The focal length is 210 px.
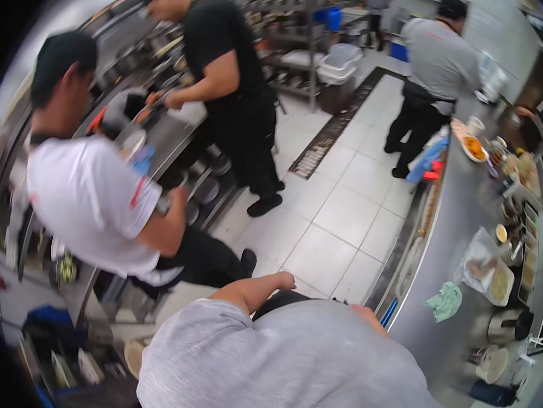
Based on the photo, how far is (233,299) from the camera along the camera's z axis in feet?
1.18

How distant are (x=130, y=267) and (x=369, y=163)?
1.79 meters

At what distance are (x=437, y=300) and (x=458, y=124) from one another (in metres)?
0.90

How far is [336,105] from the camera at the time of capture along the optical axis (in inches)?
71.42

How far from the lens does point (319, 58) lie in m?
1.48

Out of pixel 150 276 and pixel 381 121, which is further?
pixel 381 121

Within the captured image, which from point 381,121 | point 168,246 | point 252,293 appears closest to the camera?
point 252,293

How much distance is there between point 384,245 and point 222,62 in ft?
4.79

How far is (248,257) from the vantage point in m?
1.48

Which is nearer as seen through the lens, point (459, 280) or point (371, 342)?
point (371, 342)

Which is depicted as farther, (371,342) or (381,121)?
(381,121)

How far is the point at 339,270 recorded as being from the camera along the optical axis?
1.40 metres

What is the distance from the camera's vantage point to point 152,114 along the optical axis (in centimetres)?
113.4

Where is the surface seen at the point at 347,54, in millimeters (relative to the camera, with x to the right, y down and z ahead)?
(658, -1394, 1466)

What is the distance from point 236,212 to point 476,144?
5.487 feet

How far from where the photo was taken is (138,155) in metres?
0.91

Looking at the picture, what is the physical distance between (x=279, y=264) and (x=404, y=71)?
1580 mm

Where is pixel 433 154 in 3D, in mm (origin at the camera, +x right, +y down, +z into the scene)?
(916, -294, 906)

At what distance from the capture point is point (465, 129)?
70.7 centimetres

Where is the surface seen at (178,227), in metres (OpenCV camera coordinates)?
(-0.256, 0.062, 0.529)

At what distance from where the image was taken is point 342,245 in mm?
1444

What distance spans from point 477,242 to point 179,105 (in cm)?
125.7

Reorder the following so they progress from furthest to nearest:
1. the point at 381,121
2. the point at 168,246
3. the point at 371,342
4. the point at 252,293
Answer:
the point at 381,121 > the point at 168,246 > the point at 252,293 > the point at 371,342
